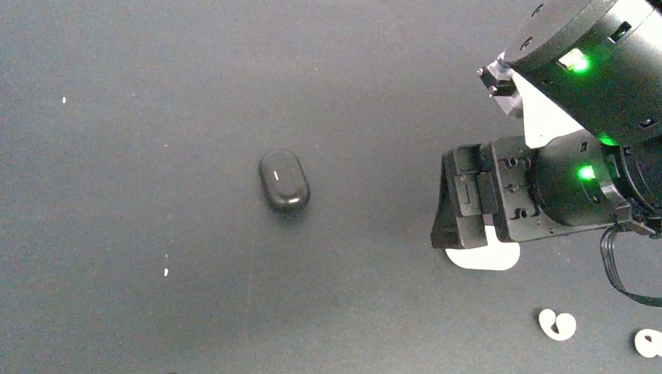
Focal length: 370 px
[request] Does the point at [331, 45] sit beyond the 90 cm mark from the camera?
[reply] No.
[request] Next: the point at [46, 41] or the point at [507, 74], which is closer to the camera?
[reply] The point at [507, 74].
[request] Give me the direct distance from the point at [108, 94] to the point at [507, 74]. Use cm.
[reply] Around 38.9 cm.
[request] Is the point at [149, 212] nearer the camera than the point at [38, 85], or is it the reverse?
[reply] The point at [149, 212].
